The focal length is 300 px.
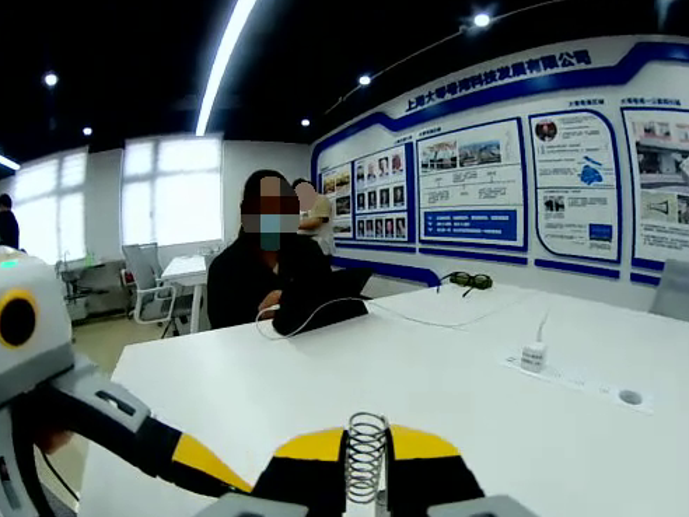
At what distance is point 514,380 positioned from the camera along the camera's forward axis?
336 mm

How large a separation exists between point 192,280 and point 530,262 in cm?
241.2

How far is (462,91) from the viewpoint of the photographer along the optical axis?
2.261 meters

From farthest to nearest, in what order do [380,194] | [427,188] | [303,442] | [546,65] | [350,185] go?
[350,185], [380,194], [427,188], [546,65], [303,442]

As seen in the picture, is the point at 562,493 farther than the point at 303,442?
Yes

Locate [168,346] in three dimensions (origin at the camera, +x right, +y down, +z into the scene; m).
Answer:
(-0.365, 0.169, 0.508)

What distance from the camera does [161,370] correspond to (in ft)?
1.316

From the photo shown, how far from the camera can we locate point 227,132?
166.44 inches

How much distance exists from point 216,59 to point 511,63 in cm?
253.3

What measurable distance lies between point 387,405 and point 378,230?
3.317 meters

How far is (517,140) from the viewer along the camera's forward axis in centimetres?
189.4

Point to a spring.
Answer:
(367, 458)

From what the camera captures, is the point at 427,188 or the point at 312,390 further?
the point at 427,188

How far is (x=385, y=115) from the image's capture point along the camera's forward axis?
321.4 cm

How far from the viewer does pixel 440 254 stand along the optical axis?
2767mm

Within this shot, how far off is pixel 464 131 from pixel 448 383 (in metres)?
2.553

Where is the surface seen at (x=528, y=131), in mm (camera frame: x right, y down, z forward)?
(1378, -1030, 1794)

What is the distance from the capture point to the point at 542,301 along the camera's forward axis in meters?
0.737
